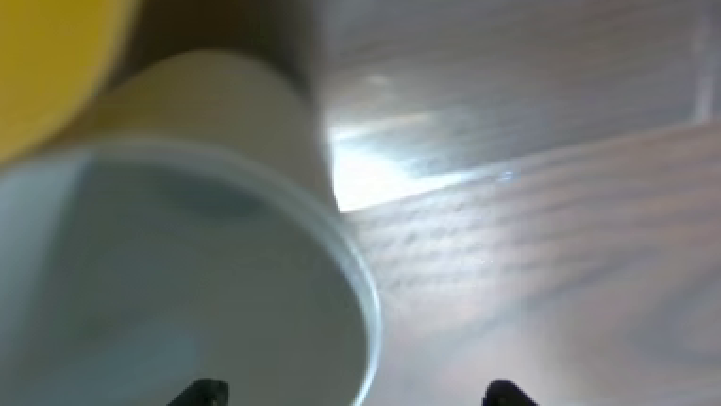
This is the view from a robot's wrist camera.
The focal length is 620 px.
Q: What's the range from the camera to the surface at (x=574, y=350)? In mm, please. Leave out the unit.
A: 227
Q: Need the farther of the surface at (x=199, y=19) and the surface at (x=310, y=363) from the camera.
A: surface at (x=199, y=19)
Q: Could you work out the distance between the surface at (x=627, y=14) and the surface at (x=374, y=233)? In mm, please. Leave out the unit.
A: 95
Q: Ranking the surface at (x=627, y=14) and the surface at (x=374, y=233) by distance from the camera, which comes out farther?
A: surface at (x=374, y=233)
Q: Tell me the distance from the viewpoint to the surface at (x=623, y=176). In mm, please. Leave out the unit.
A: 190
Q: Measure the straight-line distance from the surface at (x=623, y=176) to the surface at (x=310, y=363). In mm, please. Leave out the unit.
A: 119
Q: How far does the camera sit from the surface at (x=519, y=386)? In mm, please. Leave out the unit.
A: 235
